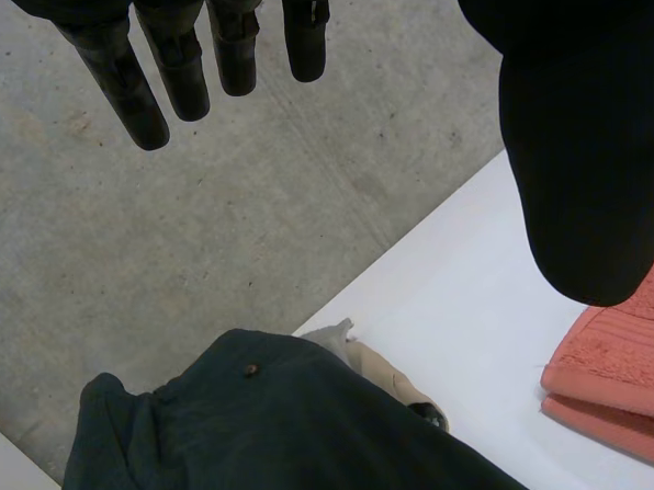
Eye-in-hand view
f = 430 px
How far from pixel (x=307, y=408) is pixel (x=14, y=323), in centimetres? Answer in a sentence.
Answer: In the real scene, pixel (x=14, y=323) and pixel (x=307, y=408) are separated by 45.8 cm, point to point.
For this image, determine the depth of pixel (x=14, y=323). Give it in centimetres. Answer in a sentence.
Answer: Pixel (x=14, y=323) lies at roughly 54.1 cm from the camera.
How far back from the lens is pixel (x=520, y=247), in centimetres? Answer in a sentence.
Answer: Along the camera's viewing axis, pixel (x=520, y=247) is 44.0 cm out.
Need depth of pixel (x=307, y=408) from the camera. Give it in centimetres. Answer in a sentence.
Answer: Along the camera's viewing axis, pixel (x=307, y=408) is 29.5 cm out.
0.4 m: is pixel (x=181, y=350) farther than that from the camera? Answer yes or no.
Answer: yes
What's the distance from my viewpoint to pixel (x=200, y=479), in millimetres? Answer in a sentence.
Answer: From the viewpoint of this photo, pixel (x=200, y=479) is 264 mm away.
